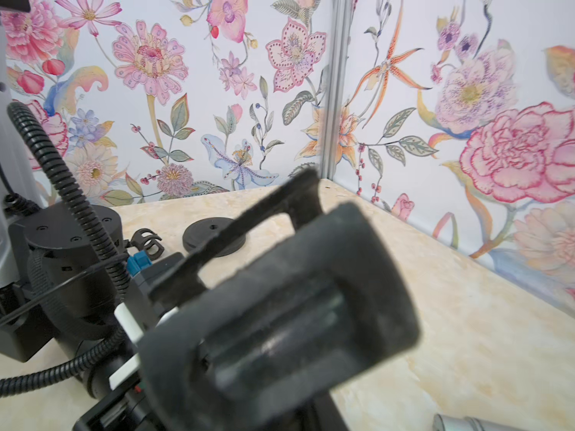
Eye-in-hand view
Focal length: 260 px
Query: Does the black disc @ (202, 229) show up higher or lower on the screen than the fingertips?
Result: higher
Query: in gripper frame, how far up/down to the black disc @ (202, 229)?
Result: 135 millimetres down
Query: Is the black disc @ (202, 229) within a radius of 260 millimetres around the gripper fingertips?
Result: no
